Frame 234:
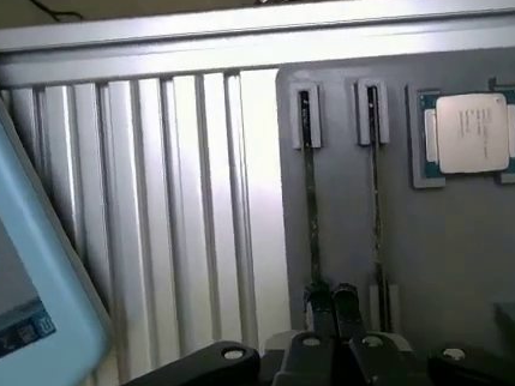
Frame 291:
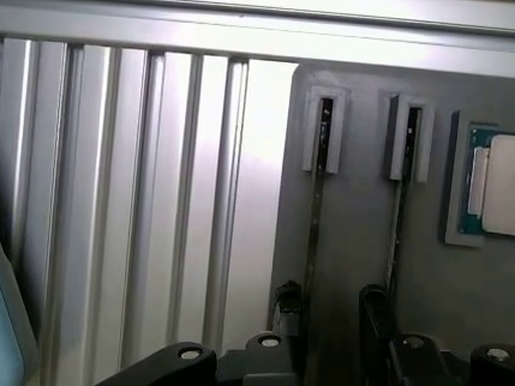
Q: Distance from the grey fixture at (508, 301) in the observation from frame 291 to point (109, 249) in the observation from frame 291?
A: That's roughly 18.4 cm.
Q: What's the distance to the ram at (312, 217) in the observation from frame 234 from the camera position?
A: About 26.7 cm.
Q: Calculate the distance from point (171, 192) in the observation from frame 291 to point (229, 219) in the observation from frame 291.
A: Somewhere around 3.0 cm.
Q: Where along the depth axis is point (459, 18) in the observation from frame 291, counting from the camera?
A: Estimated at 20.2 cm.
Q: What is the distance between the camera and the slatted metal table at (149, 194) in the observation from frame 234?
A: Around 28.5 cm.
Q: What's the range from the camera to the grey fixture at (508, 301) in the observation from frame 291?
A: 20.6 cm or so.
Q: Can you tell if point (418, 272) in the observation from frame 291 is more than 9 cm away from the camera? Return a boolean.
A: True
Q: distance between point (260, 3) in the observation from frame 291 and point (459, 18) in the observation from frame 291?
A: Around 9.0 cm, point to point.
